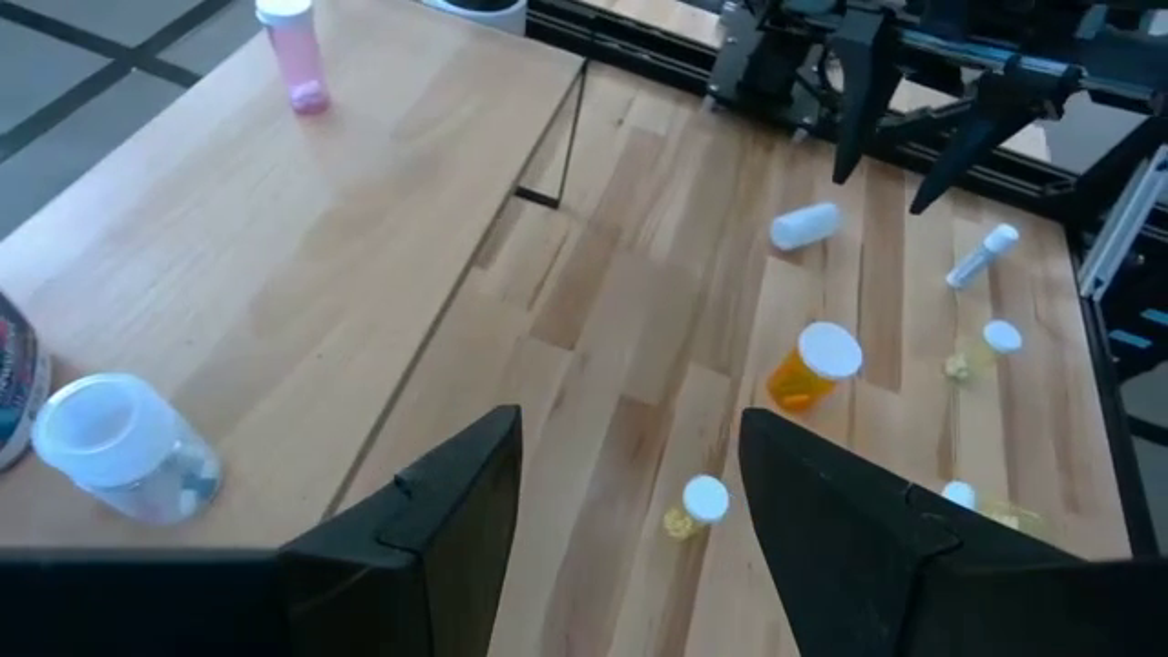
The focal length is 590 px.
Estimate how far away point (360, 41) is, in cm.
39.3
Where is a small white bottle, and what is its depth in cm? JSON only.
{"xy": [999, 239], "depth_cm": 52.2}
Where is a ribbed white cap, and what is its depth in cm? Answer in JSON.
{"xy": [106, 427], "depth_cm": 17.8}
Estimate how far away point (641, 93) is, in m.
0.659
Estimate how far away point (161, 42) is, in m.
1.805
